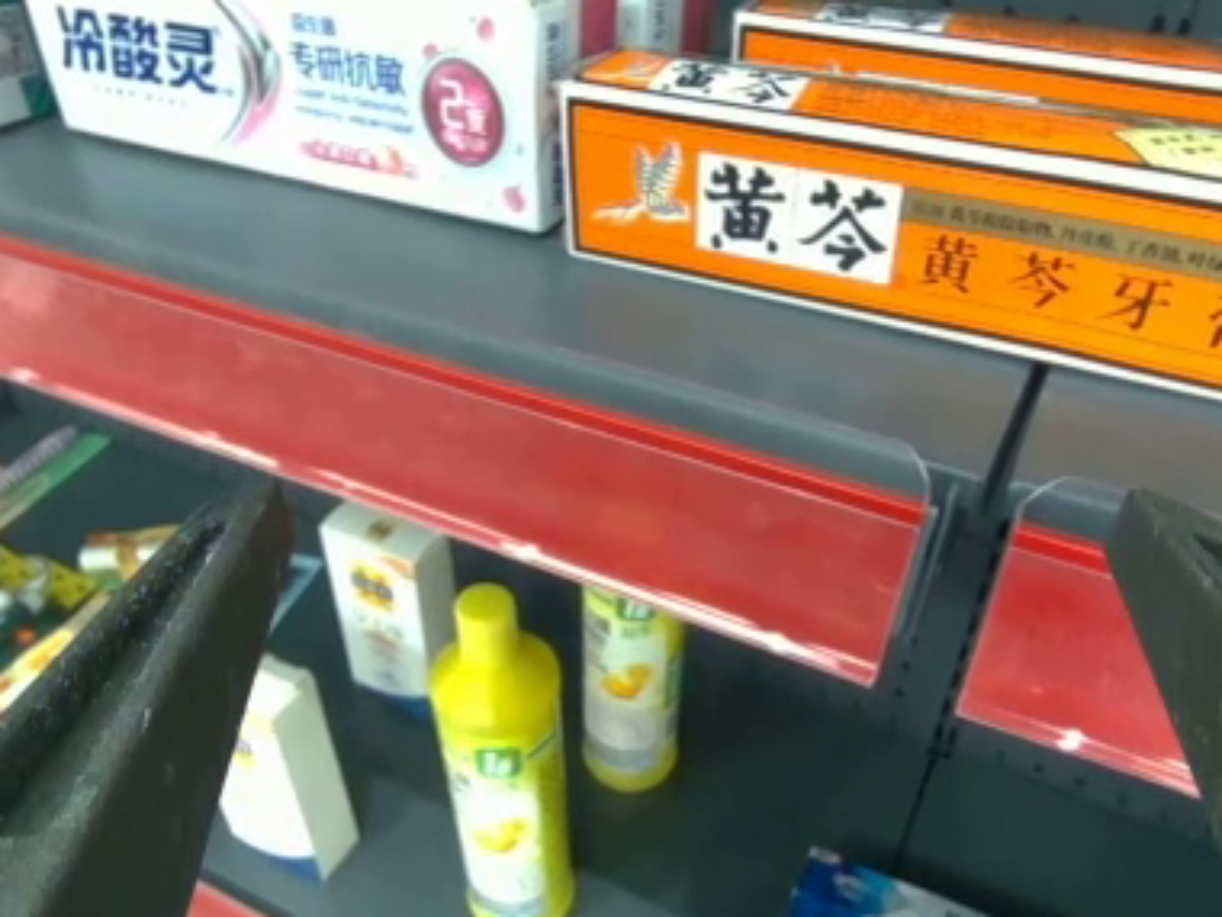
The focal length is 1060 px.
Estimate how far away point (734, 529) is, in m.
0.232
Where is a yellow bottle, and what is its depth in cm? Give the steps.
Position in the image: (500, 667)
Edges: (446, 765), (565, 757)
Size in the image = sqrt((565 - 446)^2 + (765 - 757)^2) = 119 px
True size ≈ 5.5 cm
Distance from the camera = focal length * true size / size in the image = 1060 * 5.5 / 119 = 49.0 cm
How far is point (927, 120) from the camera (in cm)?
23.6
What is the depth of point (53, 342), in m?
0.311
